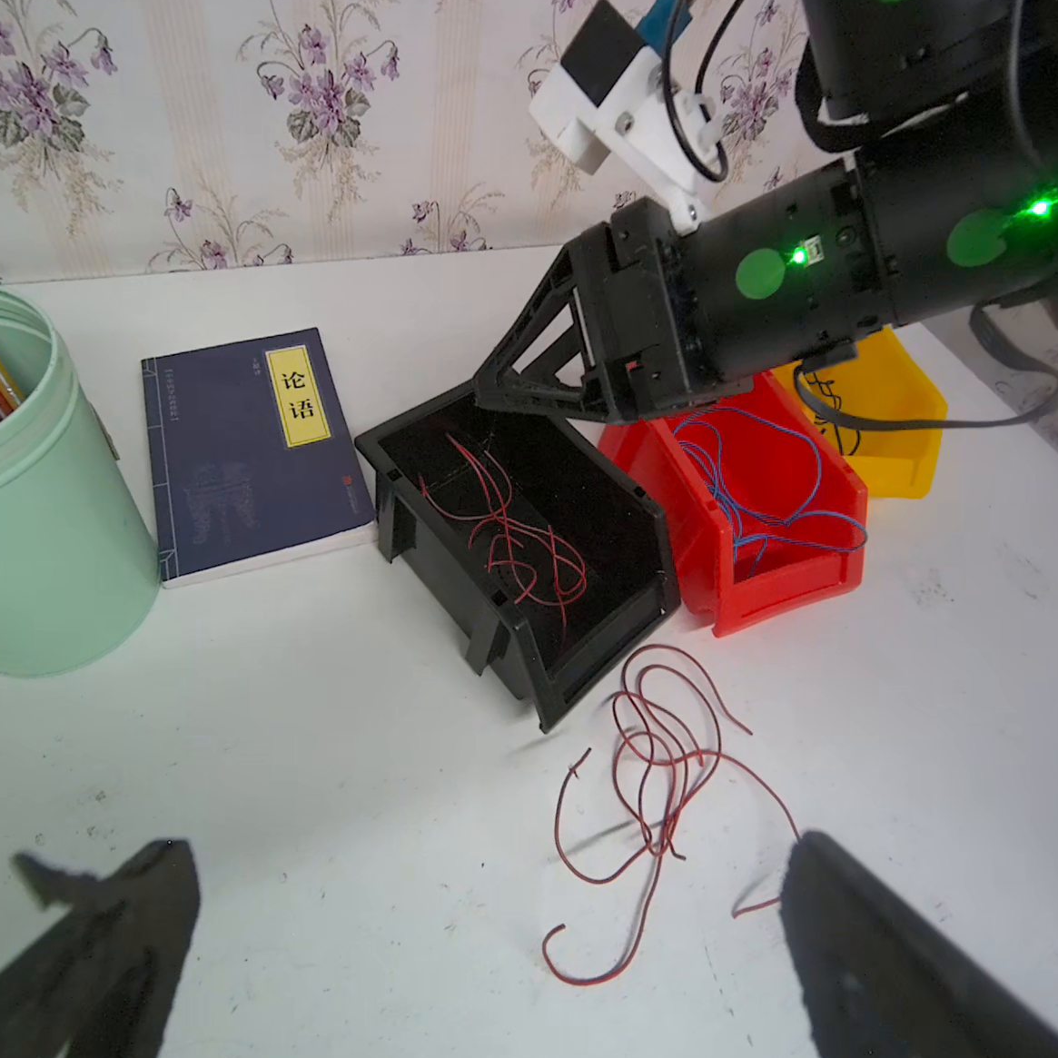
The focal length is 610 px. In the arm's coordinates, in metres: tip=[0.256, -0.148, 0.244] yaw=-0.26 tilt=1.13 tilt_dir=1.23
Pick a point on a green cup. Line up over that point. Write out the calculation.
Green cup: pixel (2, 534)
Spot straight below the gripper: (401, 966)
Gap right in the image ≈ -0.177 m
Gap up in the image ≈ 0.127 m
Image right, in the arm's axes = (cos(yaw), sin(yaw)) = (cos(-0.26), sin(-0.26)) = (0.966, -0.257)
Image up, in the arm's axes = (-sin(yaw), cos(yaw)) = (0.257, 0.966)
Move = gap right × image right + gap up × image up = -0.177 × (0.966, -0.257) + 0.127 × (0.257, 0.966) = (-0.138, 0.168) m
Target = tip + move = (0.256, -0.148) + (-0.138, 0.168) = (0.118, 0.020) m
Length of the move = √((-0.138)² + 0.168²) = 0.217 m
Lined up to begin with (within 0.02 m)? 0.217 ≥ 0.02, so no
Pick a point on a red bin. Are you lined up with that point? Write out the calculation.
Red bin: pixel (740, 587)
Spot straight below the gripper: (401, 966)
Gap right in the image ≈ 0.188 m
Gap up in the image ≈ 0.177 m
Image right, in the arm's axes = (cos(yaw), sin(yaw)) = (cos(-0.26), sin(-0.26)) = (0.966, -0.257)
Image up, in the arm's axes = (-sin(yaw), cos(yaw)) = (0.257, 0.966)
Move = gap right × image right + gap up × image up = 0.188 × (0.966, -0.257) + 0.177 × (0.257, 0.966) = (0.227, 0.123) m
Target = tip + move = (0.256, -0.148) + (0.227, 0.123) = (0.483, -0.025) m
Length of the move = √(0.227² + 0.123²) = 0.258 m
Lined up (within 0.02 m)? 0.258 ≥ 0.02, so no
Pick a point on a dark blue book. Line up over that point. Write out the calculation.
Dark blue book: pixel (262, 492)
Spot straight below the gripper: (401, 966)
Gap right in the image ≈ -0.111 m
Gap up in the image ≈ 0.236 m
Image right, in the arm's axes = (cos(yaw), sin(yaw)) = (cos(-0.26), sin(-0.26)) = (0.966, -0.257)
Image up, in the arm's axes = (-sin(yaw), cos(yaw)) = (0.257, 0.966)
Move = gap right × image right + gap up × image up = -0.111 × (0.966, -0.257) + 0.236 × (0.257, 0.966) = (-0.047, 0.257) m
Target = tip + move = (0.256, -0.148) + (-0.047, 0.257) = (0.209, 0.109) m
Length of the move = √((-0.047)² + 0.257²) = 0.261 m
Lined up to begin with (within 0.02 m)? 0.261 ≥ 0.02, so no
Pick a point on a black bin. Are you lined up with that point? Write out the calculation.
Black bin: pixel (577, 492)
Spot straight below the gripper: (401, 966)
Gap right in the image ≈ 0.089 m
Gap up in the image ≈ 0.234 m
Image right, in the arm's axes = (cos(yaw), sin(yaw)) = (cos(-0.26), sin(-0.26)) = (0.966, -0.257)
Image up, in the arm's axes = (-sin(yaw), cos(yaw)) = (0.257, 0.966)
Move = gap right × image right + gap up × image up = 0.089 × (0.966, -0.257) + 0.234 × (0.257, 0.966) = (0.146, 0.203) m
Target = tip + move = (0.256, -0.148) + (0.146, 0.203) = (0.402, 0.055) m
Length of the move = √(0.146² + 0.203²) = 0.250 m
Lined up (within 0.02 m)? 0.250 ≥ 0.02, so no
